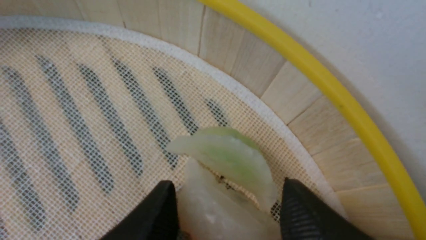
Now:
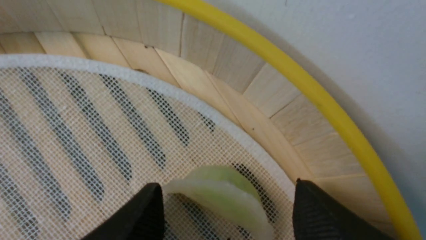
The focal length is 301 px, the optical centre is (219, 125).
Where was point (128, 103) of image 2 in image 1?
[143, 99]
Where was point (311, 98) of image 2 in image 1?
[332, 100]
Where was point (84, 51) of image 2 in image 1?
[104, 46]
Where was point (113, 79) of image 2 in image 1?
[130, 75]
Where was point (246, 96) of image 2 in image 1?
[263, 100]
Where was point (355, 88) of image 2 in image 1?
[380, 93]
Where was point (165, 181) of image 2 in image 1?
[173, 181]
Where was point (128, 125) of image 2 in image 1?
[141, 122]
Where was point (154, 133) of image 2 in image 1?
[166, 131]
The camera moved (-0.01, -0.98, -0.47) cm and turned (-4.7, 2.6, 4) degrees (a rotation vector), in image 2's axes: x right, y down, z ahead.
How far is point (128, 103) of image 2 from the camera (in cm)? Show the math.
Match in image 1: (143, 99)
Lens distortion: small
Without the rotation = (143, 99) rotated by (4.7, -2.6, -4) degrees = (125, 79)
Parallax in y = 79 - 103 = -24 px
Pixels from centre = 79 - 125 = -46 px
Depth = (focal length * move down - pixels from centre * move ahead) / parallax = (301 * (-0.98) - (-46) * (-0.47)) / (-24) = (-294.98 - 21.62) / (-24) = -316.6 / (-24) = 13.2 cm
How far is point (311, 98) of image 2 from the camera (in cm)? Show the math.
Match in image 1: (332, 100)
Lens distortion: small
Without the rotation = (332, 100) rotated by (4.7, -2.6, -4) degrees = (315, 68)
Parallax in y = 68 - 98 = -30 px
Pixels from centre = 68 - 125 = -57 px
Depth = (focal length * move down - pixels from centre * move ahead) / parallax = (301 * (-0.98) - (-57) * (-0.47)) / (-30) = (-294.98 - 26.79) / (-30) = -321.77 / (-30) = 10.7 cm
